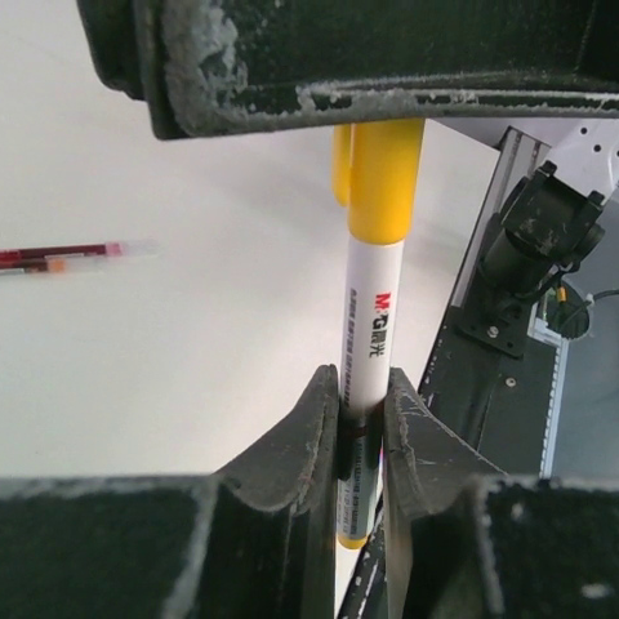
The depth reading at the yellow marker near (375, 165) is 3.6 inches.
